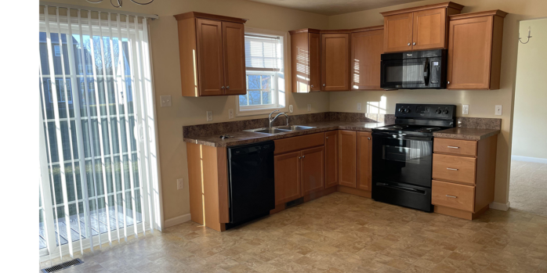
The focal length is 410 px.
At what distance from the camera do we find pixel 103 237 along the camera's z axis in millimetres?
3797

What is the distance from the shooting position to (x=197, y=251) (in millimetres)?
3564

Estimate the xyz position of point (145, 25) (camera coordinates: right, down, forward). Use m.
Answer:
(-1.16, -1.01, 3.85)

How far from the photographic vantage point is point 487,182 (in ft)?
13.9

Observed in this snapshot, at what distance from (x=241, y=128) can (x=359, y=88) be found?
63.8 inches

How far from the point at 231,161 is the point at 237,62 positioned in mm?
1081

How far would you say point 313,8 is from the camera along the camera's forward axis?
529cm

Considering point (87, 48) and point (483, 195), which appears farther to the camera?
point (483, 195)

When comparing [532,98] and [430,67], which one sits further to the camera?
[532,98]

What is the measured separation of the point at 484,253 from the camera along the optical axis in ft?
10.7

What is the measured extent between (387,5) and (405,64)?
92 cm

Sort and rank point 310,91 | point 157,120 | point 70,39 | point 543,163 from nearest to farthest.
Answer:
1. point 70,39
2. point 157,120
3. point 310,91
4. point 543,163

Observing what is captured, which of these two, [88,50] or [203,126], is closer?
[88,50]

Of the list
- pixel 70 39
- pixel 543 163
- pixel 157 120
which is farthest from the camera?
pixel 543 163

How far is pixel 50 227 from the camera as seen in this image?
11.2ft

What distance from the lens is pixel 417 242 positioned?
11.7 feet

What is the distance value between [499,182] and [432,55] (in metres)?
1.55

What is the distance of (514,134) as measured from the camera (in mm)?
6976

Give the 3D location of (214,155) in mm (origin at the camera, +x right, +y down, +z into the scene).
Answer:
(-556, 178, 3938)

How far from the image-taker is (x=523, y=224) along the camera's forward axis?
3864mm

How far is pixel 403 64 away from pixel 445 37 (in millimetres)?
537

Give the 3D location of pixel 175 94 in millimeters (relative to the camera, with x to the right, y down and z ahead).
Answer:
(-967, -417, 4149)

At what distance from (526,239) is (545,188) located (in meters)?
2.05
